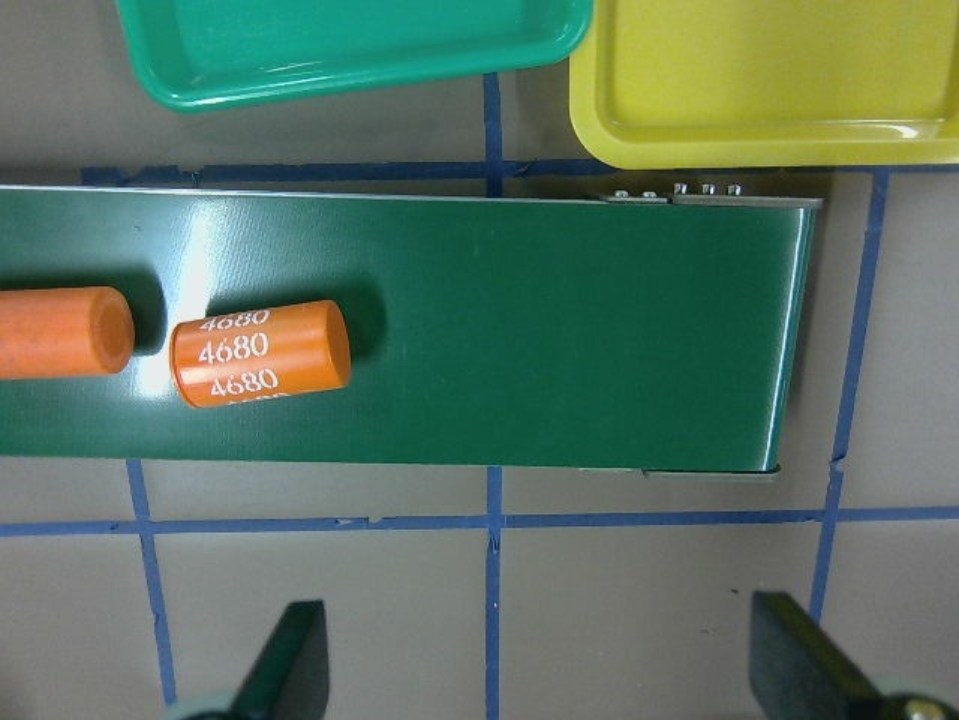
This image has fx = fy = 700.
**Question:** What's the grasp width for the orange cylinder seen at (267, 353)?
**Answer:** approximately 1.8 inches

